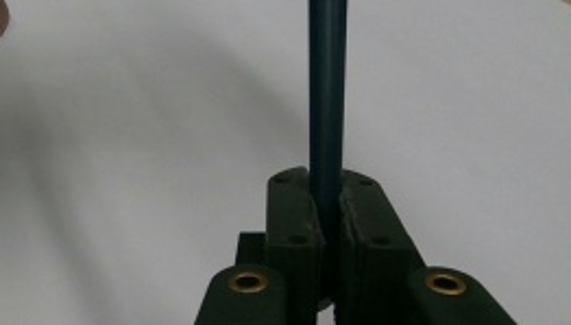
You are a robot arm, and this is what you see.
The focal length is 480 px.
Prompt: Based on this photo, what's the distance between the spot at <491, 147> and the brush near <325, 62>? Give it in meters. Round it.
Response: Just about 0.18 m.

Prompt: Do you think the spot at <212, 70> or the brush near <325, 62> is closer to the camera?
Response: I'd say the brush near <325, 62>.

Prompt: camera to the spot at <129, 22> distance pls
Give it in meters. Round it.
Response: Roughly 0.30 m from the viewpoint.

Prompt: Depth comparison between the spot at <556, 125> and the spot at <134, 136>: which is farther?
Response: It's the spot at <556, 125>.

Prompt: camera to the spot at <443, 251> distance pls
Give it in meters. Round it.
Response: Somewhere near 0.18 m.

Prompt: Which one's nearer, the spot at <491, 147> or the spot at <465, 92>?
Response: The closer one is the spot at <491, 147>.

